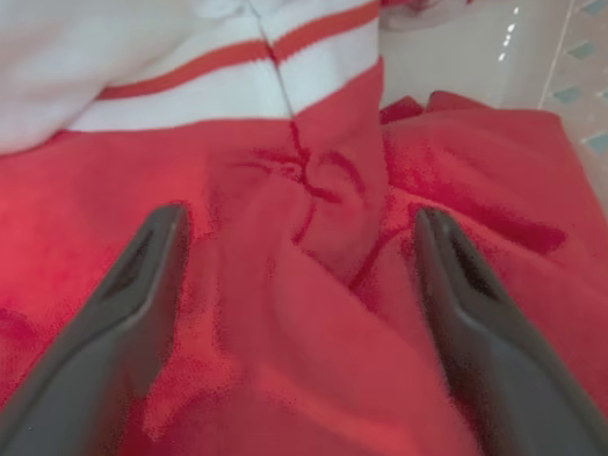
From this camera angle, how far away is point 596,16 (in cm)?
16.9

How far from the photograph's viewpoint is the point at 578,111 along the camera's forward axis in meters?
0.169

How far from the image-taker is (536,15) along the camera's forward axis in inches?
7.12

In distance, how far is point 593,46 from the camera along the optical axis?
169mm

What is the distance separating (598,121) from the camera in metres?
0.161
